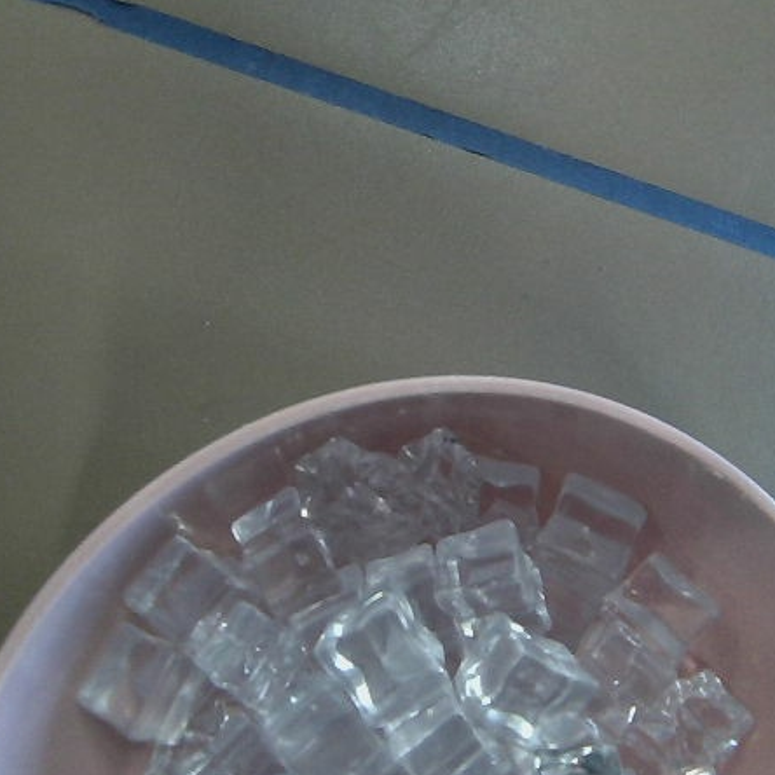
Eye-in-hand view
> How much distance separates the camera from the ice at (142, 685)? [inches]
Depth: 7.9 inches.
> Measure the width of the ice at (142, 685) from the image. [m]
My estimate is 0.027 metres.
